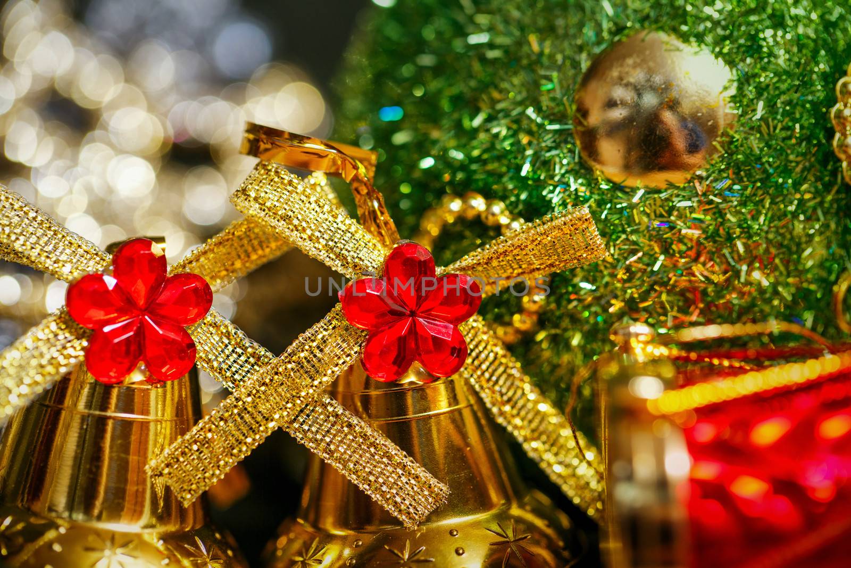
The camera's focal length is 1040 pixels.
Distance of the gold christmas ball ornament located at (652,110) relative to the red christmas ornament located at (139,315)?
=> 7.0 cm
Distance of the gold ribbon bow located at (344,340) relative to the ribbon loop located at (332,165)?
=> 2.4 cm
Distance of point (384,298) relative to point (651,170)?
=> 4.0 cm
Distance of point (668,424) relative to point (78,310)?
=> 6.9 cm
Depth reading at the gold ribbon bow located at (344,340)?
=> 12.8 cm
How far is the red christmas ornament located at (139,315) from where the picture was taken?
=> 12.6 cm
